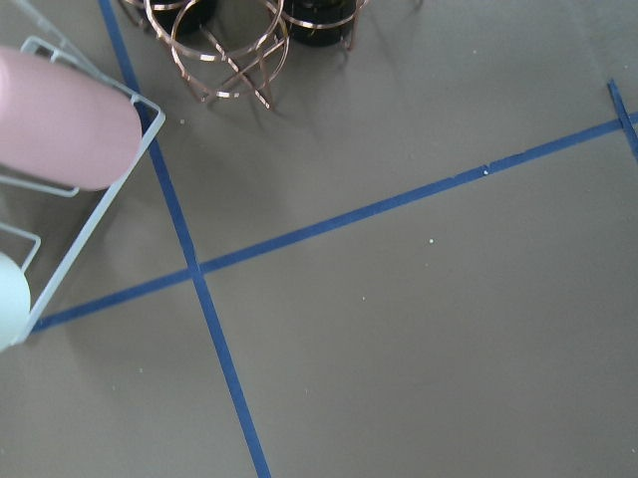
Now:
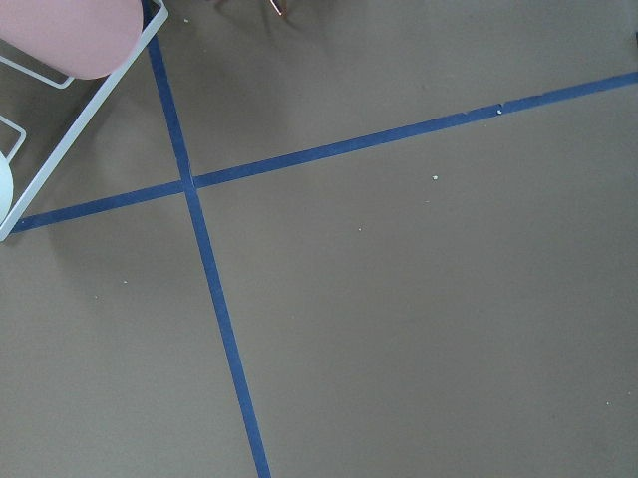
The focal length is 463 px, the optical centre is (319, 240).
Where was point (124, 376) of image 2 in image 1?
[145, 466]
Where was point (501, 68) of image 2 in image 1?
[482, 131]
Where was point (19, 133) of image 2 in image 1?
[34, 241]
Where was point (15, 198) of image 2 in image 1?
[32, 301]
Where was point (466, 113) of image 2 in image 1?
[453, 177]
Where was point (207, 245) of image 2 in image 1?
[217, 328]
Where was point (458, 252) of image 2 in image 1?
[461, 311]
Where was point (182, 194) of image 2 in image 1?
[190, 281]
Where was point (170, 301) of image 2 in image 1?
[186, 386]
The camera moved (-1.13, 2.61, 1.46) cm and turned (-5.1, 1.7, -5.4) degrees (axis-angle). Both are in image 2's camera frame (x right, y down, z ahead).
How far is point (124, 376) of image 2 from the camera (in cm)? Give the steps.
Same point in image 1: (145, 466)
Lens distortion: small
Without the rotation = (145, 466) rotated by (5.1, -1.7, 5.4) degrees = (118, 402)
Parallax in y = 402 - 376 = 26 px
Pixels from centre = 402 - 240 = 162 px
Depth = (focal length * move down - pixels from centre * move ahead) / parallax = (463 * 2.61 - 162 * 1.46) / 26 = (1208.43 - 236.52) / 26 = 971.91 / 26 = 37.4 cm
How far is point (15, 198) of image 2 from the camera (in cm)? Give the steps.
Same point in image 1: (32, 301)
Lens distortion: small
Without the rotation = (32, 301) rotated by (5.1, -1.7, 5.4) degrees = (12, 232)
Parallax in y = 232 - 198 = 34 px
Pixels from centre = 232 - 240 = -8 px
Depth = (focal length * move down - pixels from centre * move ahead) / parallax = (463 * 2.61 - (-8) * 1.46) / 34 = (1208.43 - (-11.68)) / 34 = 1220.11 / 34 = 35.9 cm
